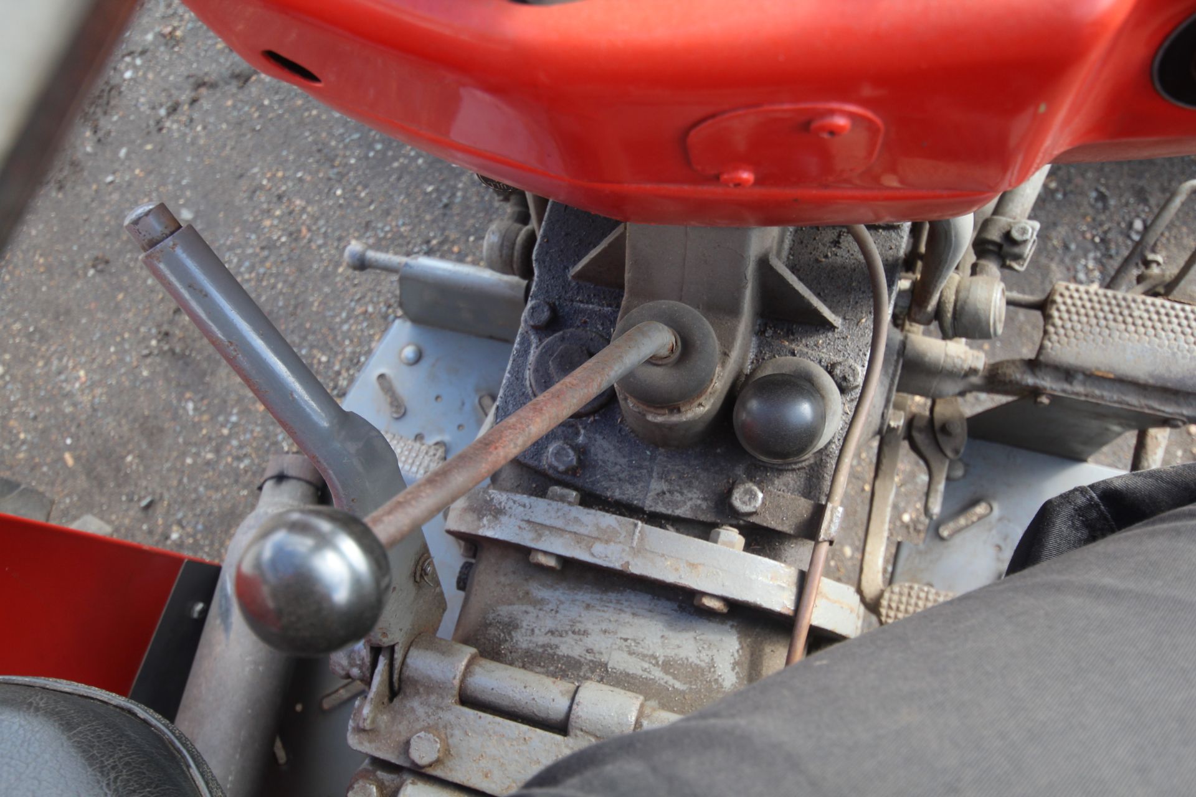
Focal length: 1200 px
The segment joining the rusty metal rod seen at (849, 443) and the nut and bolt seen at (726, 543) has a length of ten centimetres.
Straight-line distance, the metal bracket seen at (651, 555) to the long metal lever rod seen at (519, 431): twenty-two centimetres.
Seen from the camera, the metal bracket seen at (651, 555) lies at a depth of seventy-four centimetres.
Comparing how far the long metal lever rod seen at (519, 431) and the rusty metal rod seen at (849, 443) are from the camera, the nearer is the long metal lever rod.
